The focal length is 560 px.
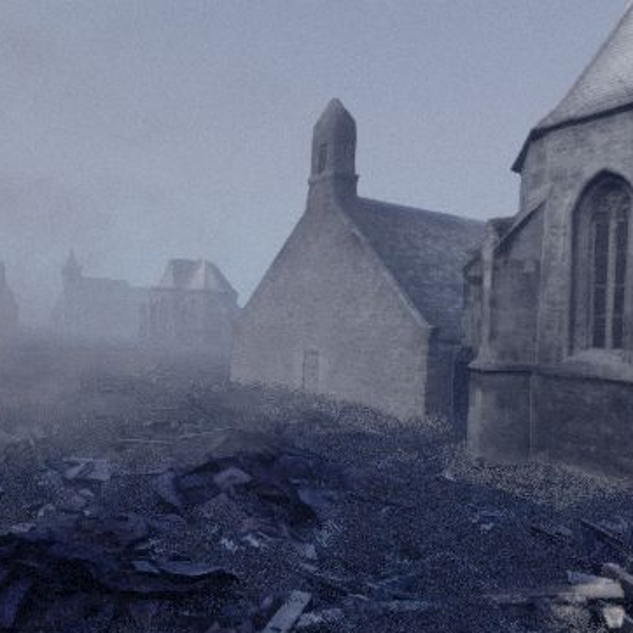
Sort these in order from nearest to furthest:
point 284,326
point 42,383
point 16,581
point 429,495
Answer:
point 16,581 → point 429,495 → point 42,383 → point 284,326

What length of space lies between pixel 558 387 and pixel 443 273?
1214cm

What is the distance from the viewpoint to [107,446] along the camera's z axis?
12.1m

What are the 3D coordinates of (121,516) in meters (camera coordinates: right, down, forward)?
(-2.69, 2.76, 7.27)

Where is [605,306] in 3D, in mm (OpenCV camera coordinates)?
(5747, -150, 12462)

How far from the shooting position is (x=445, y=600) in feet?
19.5

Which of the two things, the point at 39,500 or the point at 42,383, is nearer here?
the point at 39,500

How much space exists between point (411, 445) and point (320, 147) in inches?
621

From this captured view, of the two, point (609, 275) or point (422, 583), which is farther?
point (609, 275)

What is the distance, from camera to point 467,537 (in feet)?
24.1

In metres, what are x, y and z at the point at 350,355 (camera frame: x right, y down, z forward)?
(1.19, 1.62, 22.63)

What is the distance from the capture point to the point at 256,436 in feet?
38.7

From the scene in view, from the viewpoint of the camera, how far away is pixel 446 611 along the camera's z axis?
5642 mm

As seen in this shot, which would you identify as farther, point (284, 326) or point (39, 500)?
point (284, 326)

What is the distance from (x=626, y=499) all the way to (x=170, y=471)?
26.1 ft

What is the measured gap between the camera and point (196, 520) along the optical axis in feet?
25.2

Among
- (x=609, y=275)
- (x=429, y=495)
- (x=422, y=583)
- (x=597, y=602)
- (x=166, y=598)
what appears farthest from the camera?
(x=609, y=275)

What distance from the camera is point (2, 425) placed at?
10.5m

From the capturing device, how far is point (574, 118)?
1253 centimetres

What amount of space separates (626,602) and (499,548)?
4.98 ft

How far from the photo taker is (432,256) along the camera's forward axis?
25003 mm

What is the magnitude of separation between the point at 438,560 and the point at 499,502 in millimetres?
3108

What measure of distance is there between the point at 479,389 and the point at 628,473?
3005 mm
